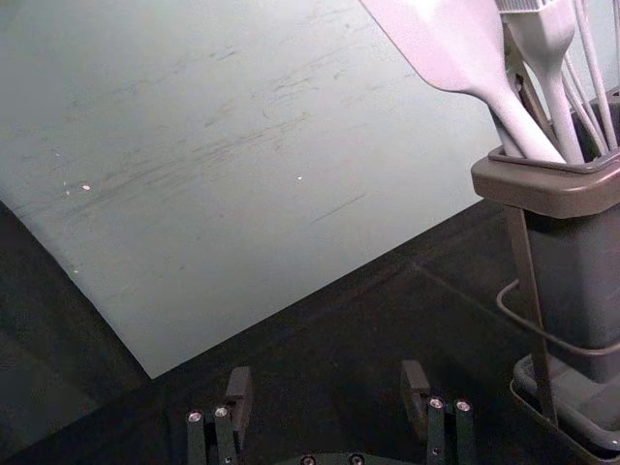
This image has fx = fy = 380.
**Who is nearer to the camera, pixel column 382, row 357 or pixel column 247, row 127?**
pixel column 382, row 357

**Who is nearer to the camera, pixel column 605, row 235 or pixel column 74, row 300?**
pixel column 605, row 235

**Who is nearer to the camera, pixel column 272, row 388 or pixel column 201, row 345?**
pixel column 272, row 388

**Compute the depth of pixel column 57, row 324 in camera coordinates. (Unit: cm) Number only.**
57.5

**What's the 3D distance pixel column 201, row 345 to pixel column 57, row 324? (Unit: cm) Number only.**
24.9

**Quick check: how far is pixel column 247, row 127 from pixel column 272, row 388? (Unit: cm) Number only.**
44.9

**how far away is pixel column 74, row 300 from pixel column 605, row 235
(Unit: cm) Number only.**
67.0

